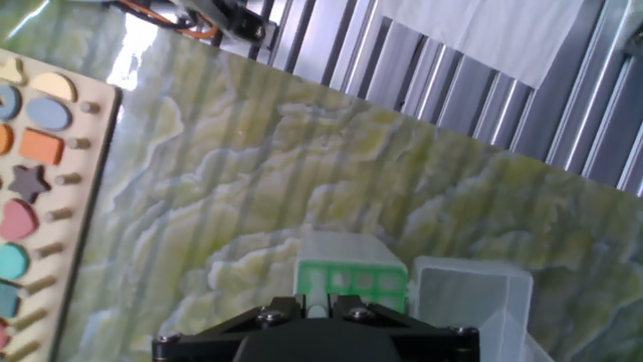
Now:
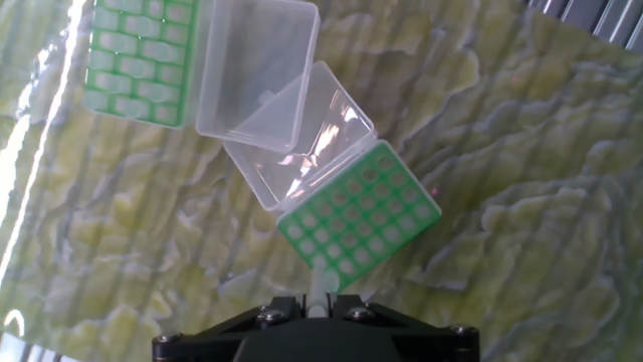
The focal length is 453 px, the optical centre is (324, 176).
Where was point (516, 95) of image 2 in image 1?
out of view
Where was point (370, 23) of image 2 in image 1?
[528, 240]
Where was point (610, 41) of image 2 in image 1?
out of view
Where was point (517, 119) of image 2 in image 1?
out of view
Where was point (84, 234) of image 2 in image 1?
out of view
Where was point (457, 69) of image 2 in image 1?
[623, 283]
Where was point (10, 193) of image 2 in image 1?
out of view
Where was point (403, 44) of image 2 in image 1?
[564, 260]
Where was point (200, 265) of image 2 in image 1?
out of view
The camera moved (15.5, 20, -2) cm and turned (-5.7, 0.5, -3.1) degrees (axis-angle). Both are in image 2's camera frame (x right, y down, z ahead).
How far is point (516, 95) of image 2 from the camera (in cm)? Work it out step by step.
Same point in image 1: out of view, so can't triangulate
Depth by eye ~ 51.3 cm
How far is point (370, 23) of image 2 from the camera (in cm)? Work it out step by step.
Same point in image 1: (528, 240)
Lens distortion: small
Corrected for the turn = (528, 240) rotated by (5.7, -0.5, 3.1) degrees = (519, 205)
Parallax in y = 205 - 23 = 182 px
Pixels from centre = 205 - 176 = 29 px
Depth = (focal length * move down - pixels from centre * move ahead) / parallax = (453 * 20 - 29 * (-2)) / 182 = (9060 - (-58)) / 182 = 9118 / 182 = 50.1 cm
